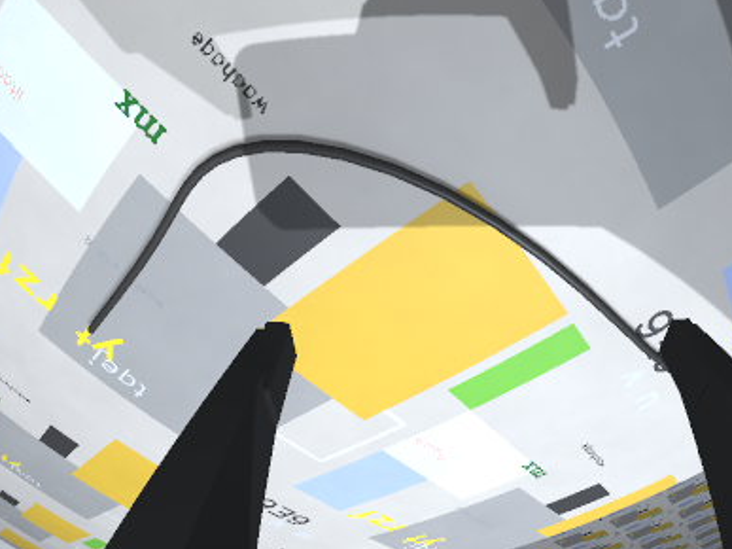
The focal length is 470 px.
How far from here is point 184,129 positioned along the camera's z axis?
150mm

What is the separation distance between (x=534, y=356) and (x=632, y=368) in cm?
5.6

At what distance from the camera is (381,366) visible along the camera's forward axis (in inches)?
8.25

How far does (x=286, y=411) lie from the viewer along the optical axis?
9.26 inches

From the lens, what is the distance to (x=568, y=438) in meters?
0.237

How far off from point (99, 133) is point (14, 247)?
0.089 meters

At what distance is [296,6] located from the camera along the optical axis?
4.90 inches

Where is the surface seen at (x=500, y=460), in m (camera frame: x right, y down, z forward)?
(0.078, 0.110, 0.252)

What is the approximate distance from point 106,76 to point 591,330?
22.0 cm

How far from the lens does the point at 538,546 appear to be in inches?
74.39

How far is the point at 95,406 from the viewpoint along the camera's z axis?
254 mm

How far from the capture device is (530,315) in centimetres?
18.6

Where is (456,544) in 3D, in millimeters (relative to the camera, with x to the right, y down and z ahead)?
(70, 220, 332)

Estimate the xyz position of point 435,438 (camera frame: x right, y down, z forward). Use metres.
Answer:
(0.037, 0.089, 0.241)

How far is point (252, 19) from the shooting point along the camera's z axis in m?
0.127
